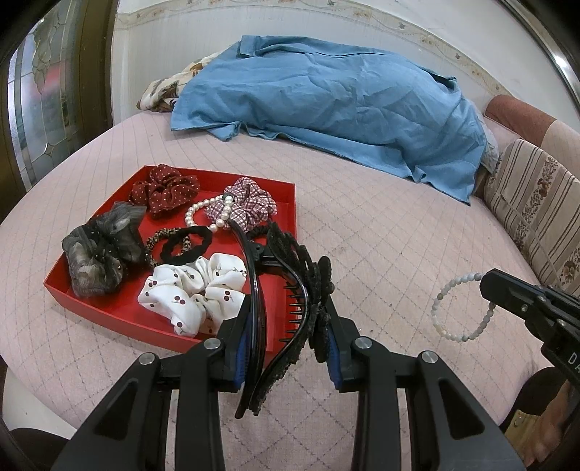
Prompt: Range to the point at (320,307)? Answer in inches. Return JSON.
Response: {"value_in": 4.0}

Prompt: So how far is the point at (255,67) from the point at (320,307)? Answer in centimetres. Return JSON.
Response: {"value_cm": 74.0}

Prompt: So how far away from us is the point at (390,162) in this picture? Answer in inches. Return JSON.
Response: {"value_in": 21.9}

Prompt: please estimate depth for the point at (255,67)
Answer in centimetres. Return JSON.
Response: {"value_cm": 53.8}

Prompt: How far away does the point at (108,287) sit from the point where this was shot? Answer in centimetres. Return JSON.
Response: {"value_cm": 14.4}

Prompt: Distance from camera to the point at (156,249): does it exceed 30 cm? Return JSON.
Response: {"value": false}

